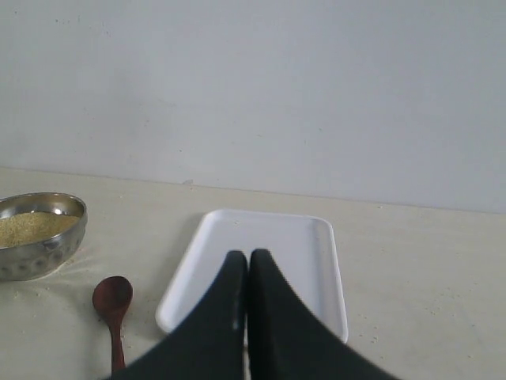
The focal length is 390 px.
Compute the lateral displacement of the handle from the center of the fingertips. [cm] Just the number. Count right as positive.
-11.9
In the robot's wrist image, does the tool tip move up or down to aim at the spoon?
down
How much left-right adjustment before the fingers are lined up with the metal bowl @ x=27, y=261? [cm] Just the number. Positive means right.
-24.1
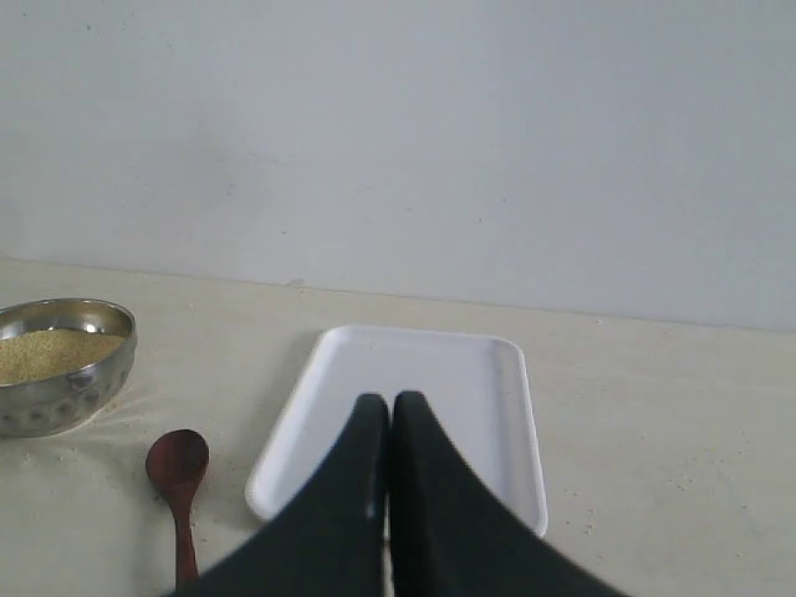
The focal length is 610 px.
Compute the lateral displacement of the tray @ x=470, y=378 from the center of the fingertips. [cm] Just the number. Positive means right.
+7.3
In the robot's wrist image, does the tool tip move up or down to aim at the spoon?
down
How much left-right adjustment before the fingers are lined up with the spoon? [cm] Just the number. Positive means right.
-14.6
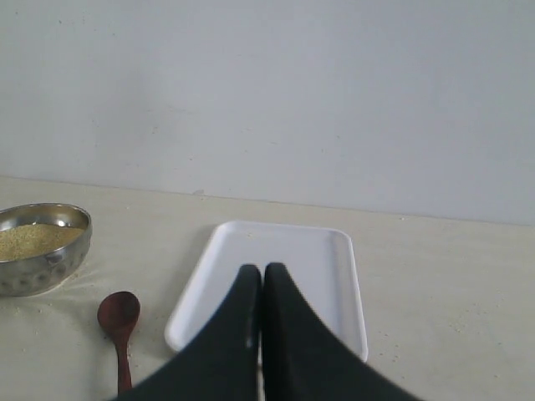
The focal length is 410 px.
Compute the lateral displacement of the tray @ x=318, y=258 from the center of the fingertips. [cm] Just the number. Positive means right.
+7.6
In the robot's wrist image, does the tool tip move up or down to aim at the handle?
down
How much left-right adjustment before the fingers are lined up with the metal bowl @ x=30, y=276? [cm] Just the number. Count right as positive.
-24.0
